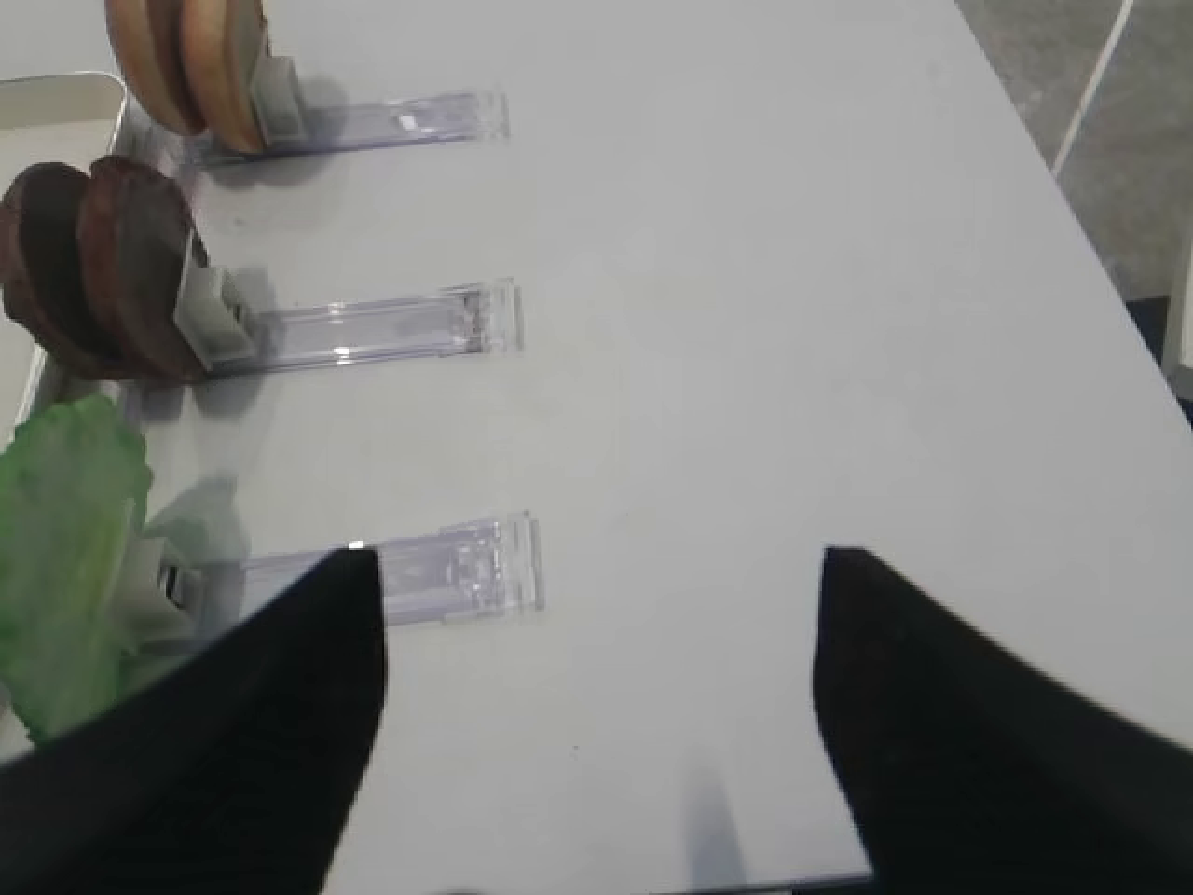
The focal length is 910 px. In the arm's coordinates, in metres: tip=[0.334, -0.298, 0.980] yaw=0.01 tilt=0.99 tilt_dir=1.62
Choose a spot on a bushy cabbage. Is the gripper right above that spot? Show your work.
Bushy cabbage: at (66, 541)
Where the gripper would land: (634, 867)
Offset right in the image ≈ -0.168 m
Offset up in the image ≈ 0.078 m
Image right, in the arm's axes = (cos(yaw), sin(yaw)) = (cos(0.01), sin(0.01)) = (1.000, 0.010)
Image up, in the arm's axes = (-sin(yaw), cos(yaw)) = (-0.010, 1.000)
Move = offset right × image right + offset up × image up = -0.168 × (1.000, 0.010) + 0.078 × (-0.010, 1.000) = (-0.169, 0.076) m
New position = tip + move = (0.334, -0.298) + (-0.169, 0.076) = (0.165, -0.222) m
Length of the move = √((-0.169)² + 0.076²) = 0.185 m
Lined up (within 0.02 m)? 0.185 ≥ 0.02, so no
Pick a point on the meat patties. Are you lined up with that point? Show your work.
Meat patties: at (103, 271)
Where the gripper would land: (634, 867)
Offset right in the image ≈ -0.187 m
Offset up in the image ≈ 0.184 m
Image right, in the arm's axes = (cos(yaw), sin(yaw)) = (cos(0.01), sin(0.01)) = (1.000, 0.010)
Image up, in the arm's axes = (-sin(yaw), cos(yaw)) = (-0.010, 1.000)
Move = offset right × image right + offset up × image up = -0.187 × (1.000, 0.010) + 0.184 × (-0.010, 1.000) = (-0.189, 0.182) m
New position = tip + move = (0.334, -0.298) + (-0.189, 0.182) = (0.145, -0.116) m
Length of the move = √((-0.189)² + 0.182²) = 0.262 m
Lined up (within 0.02 m)? 0.262 ≥ 0.02, so no
